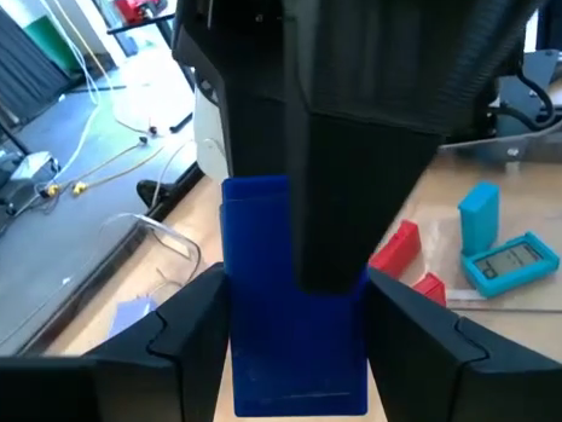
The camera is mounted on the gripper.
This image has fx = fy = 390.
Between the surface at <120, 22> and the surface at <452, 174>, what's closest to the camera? surface at <452, 174>
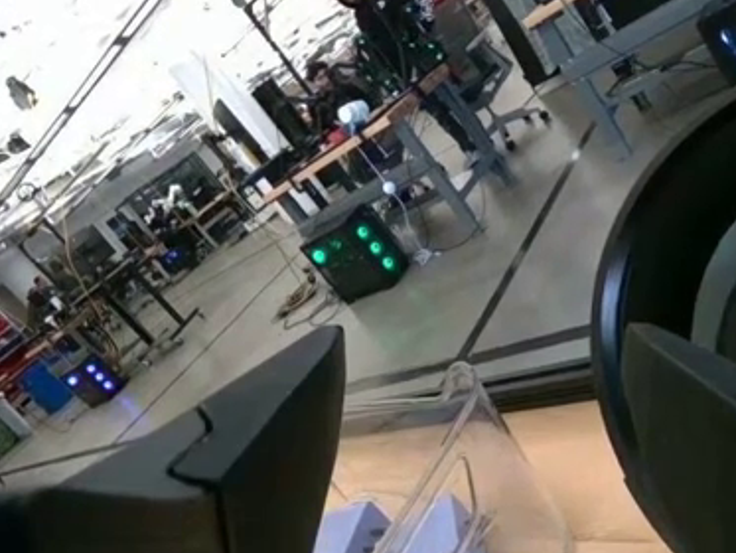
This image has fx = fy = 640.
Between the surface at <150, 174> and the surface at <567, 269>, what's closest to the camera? surface at <567, 269>
